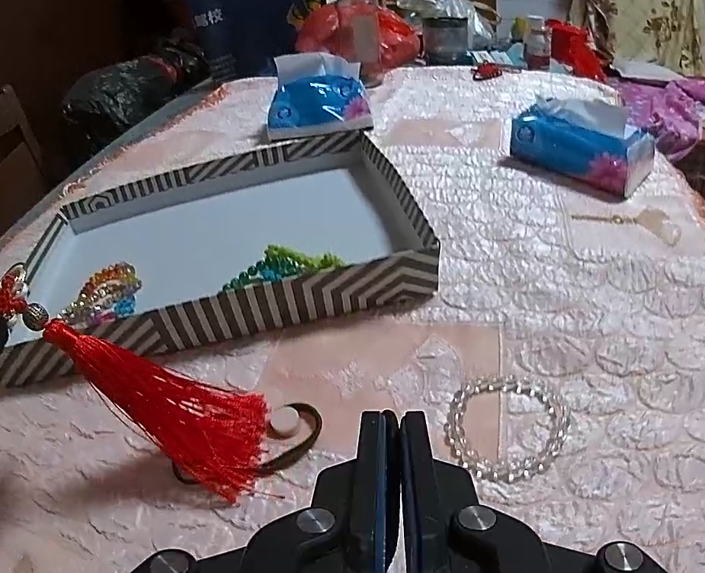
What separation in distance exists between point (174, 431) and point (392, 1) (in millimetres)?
1125

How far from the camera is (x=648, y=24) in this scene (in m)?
2.09

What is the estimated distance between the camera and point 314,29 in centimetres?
78.8

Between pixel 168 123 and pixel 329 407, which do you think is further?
pixel 168 123

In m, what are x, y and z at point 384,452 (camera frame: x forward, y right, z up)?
(0.101, 0.007, -0.037)

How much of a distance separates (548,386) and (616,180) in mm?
257

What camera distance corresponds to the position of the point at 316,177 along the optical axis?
0.46 m

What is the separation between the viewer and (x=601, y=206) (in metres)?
0.38

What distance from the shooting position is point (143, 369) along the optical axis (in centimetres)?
19.2

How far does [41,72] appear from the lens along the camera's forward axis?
3.010 ft

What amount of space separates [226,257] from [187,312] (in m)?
0.10

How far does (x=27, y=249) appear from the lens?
44.5 centimetres

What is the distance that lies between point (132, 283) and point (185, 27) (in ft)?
4.18

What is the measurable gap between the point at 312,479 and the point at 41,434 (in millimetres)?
183

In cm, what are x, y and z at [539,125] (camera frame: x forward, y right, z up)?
(42.4, 18.5, 16.3)

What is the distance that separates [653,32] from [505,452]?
3.05 meters

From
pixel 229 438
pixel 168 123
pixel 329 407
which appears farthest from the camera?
pixel 168 123

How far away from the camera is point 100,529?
0.19m

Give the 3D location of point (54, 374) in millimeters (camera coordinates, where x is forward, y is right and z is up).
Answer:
(277, -209, -58)

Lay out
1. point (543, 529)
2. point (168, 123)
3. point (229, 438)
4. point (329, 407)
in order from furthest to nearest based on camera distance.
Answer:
point (168, 123)
point (329, 407)
point (229, 438)
point (543, 529)

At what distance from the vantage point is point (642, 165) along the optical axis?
15.69 inches

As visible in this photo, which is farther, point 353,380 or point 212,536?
point 353,380

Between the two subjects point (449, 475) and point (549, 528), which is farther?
point (549, 528)
